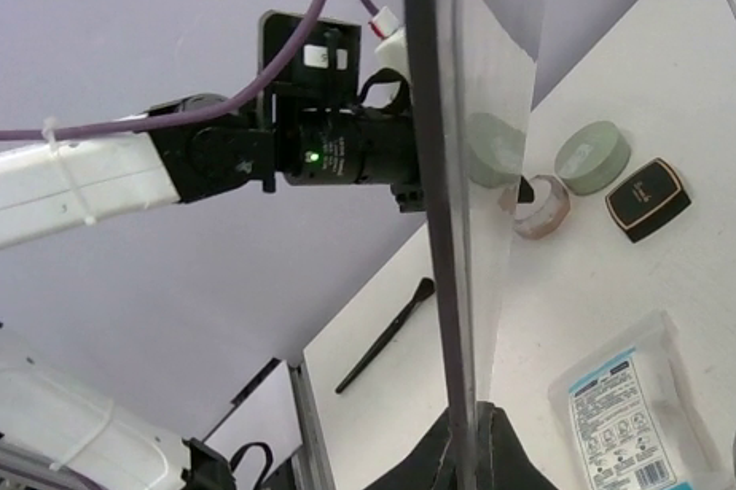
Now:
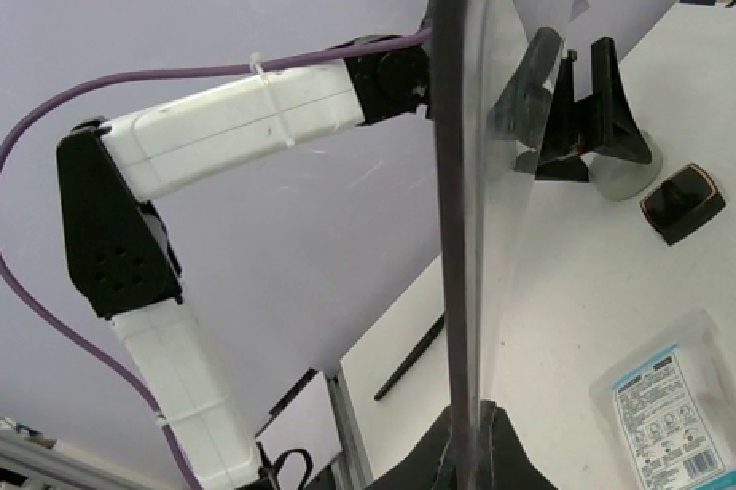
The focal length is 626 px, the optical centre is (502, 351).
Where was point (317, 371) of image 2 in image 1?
[280, 360]
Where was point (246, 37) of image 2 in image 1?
[198, 14]
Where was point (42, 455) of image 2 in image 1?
out of view
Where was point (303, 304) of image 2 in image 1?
[264, 293]
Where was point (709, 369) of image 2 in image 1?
[666, 375]
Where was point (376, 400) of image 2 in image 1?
[337, 392]
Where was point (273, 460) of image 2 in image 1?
[229, 455]
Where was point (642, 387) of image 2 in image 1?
[598, 392]
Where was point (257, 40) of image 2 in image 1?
[210, 18]
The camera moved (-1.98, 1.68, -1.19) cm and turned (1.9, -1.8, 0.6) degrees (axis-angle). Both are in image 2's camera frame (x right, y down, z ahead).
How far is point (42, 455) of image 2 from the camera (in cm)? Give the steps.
In image 1: out of view, so can't triangulate
Depth by eye ~ 78.5 cm
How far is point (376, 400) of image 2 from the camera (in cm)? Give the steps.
In image 1: (337, 392)
Lens distortion: small
Corrected for the turn = (337, 392) rotated by (-1.9, 1.8, -0.6) degrees = (358, 414)
Disparity in x = 358 - 376 = -18 px
Pixels from centre = 358 - 502 = -144 px
Depth = (focal length * move right - pixels from centre * move ahead) / disparity = (626 * (-1.98) - (-144) * (-1.19)) / (-18) = (-1239.48 - 171.36) / (-18) = -1410.84 / (-18) = 78.4 cm
